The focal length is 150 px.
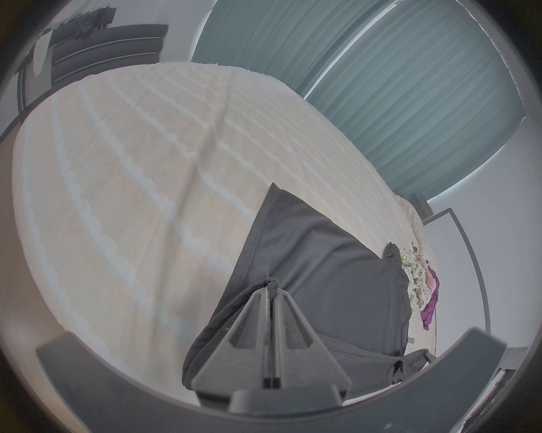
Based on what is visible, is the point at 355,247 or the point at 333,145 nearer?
the point at 355,247

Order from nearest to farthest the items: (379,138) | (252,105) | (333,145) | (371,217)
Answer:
(252,105) < (371,217) < (333,145) < (379,138)

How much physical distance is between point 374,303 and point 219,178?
15.52 inches

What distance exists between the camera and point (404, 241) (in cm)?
61.8

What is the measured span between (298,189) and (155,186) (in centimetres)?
24.0

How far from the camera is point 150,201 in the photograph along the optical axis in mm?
137

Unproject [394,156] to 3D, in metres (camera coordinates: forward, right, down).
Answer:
(1.156, 1.281, -0.625)

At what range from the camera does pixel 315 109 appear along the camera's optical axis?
0.914 m

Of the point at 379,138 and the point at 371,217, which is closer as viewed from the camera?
the point at 371,217

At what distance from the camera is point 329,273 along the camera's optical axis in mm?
220

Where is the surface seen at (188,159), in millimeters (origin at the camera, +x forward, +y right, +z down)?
(173, -107, -76)

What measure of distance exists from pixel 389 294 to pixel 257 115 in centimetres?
61.5

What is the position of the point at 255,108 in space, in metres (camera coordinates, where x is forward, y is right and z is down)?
(0.382, -0.044, -0.331)

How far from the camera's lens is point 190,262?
0.135m

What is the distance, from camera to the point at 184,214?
15.2cm

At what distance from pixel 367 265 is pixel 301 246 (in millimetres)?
210

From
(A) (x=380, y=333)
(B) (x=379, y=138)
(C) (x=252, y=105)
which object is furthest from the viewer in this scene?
(B) (x=379, y=138)

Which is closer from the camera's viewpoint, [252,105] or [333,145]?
[252,105]

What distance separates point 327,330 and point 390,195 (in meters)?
1.164

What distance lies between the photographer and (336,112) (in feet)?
3.752

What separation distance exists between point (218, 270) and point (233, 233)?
0.048 meters

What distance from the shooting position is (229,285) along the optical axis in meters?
0.140

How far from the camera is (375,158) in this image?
1.270m
